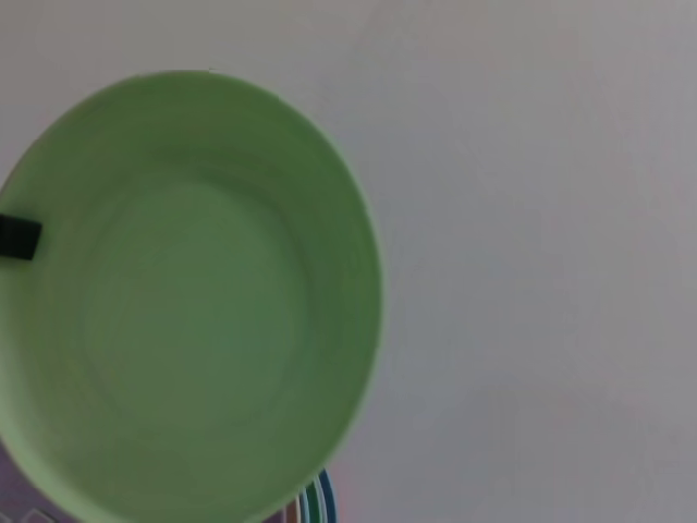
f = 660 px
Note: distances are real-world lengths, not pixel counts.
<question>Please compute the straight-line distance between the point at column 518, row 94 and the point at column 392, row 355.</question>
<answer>26.2 centimeters</answer>
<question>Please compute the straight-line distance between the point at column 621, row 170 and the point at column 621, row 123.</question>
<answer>4.5 centimeters</answer>
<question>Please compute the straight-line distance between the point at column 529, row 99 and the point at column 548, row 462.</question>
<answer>31.1 centimeters</answer>
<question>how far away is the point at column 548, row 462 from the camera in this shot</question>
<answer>49.5 centimeters</answer>
